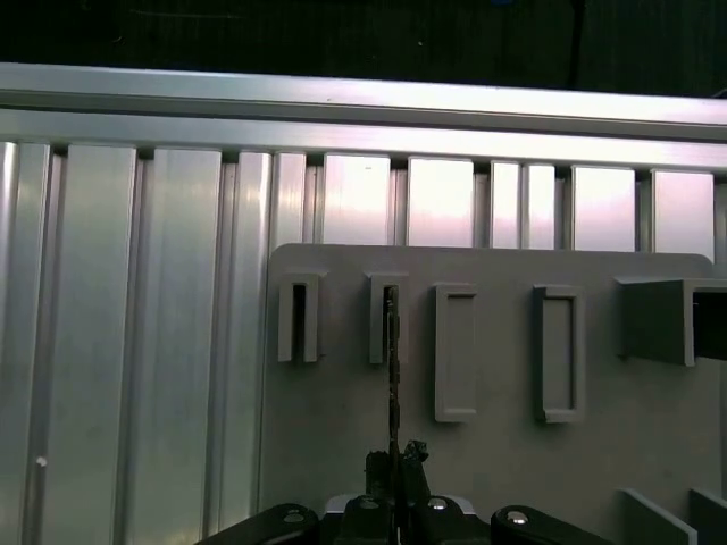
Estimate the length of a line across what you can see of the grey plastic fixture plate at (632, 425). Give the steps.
Physical size ≈ 20.9 cm
Edges: (263, 385), (719, 399)
Size in pixels = √((719 - 263)² + (399 - 385)²) = 456 px
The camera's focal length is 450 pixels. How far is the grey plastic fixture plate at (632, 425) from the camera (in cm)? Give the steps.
Distance from the camera = focal length × physical size / size in pixels = 450 × 20.9 / 456 = 20.6 cm
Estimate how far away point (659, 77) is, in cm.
105.6
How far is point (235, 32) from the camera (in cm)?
102.1
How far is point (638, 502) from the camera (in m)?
0.190
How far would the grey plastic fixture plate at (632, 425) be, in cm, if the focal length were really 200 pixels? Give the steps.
Distance from the camera = focal length × physical size / size in pixels = 200 × 20.9 / 456 = 9.2 cm
